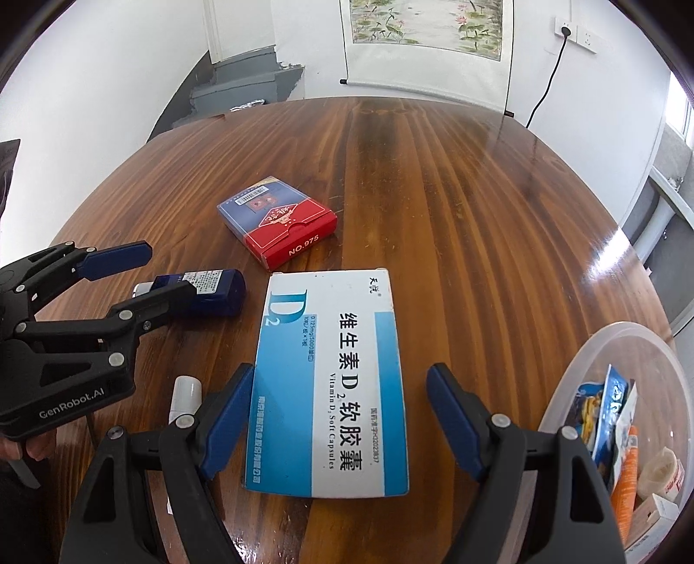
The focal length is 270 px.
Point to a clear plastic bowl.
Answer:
[577,372]

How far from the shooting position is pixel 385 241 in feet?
0.606

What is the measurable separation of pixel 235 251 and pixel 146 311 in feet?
0.315

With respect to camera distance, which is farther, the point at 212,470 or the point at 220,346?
the point at 220,346

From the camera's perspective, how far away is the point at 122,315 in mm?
89

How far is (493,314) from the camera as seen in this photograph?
0.144 meters

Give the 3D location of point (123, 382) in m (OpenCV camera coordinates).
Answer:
(-0.084, 0.033, 0.073)

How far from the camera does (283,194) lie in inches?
7.71

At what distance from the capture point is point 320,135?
321 mm

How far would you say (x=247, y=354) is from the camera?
0.461 feet

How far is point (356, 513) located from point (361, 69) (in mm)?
1369

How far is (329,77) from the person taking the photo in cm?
98.1

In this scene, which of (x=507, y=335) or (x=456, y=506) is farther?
(x=507, y=335)

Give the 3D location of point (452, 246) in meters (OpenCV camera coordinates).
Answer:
(0.080, -0.036, 0.179)

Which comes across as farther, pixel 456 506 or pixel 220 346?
pixel 220 346

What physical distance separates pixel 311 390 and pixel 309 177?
212 mm

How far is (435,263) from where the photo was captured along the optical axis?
170 mm

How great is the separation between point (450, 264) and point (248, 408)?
14.8 cm
